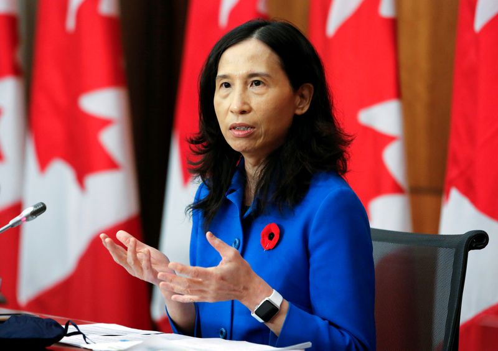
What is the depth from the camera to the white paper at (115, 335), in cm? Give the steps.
Edges: (67, 332), (159, 332)
Actual size parallel to the image plane: about 15.0 cm
Apparent size = 159 - 67 = 92 px
Focal length: about 2660 px
Depth = focal length * actual size / apparent size = 2660 * 15.0 / 92 = 433.7 cm
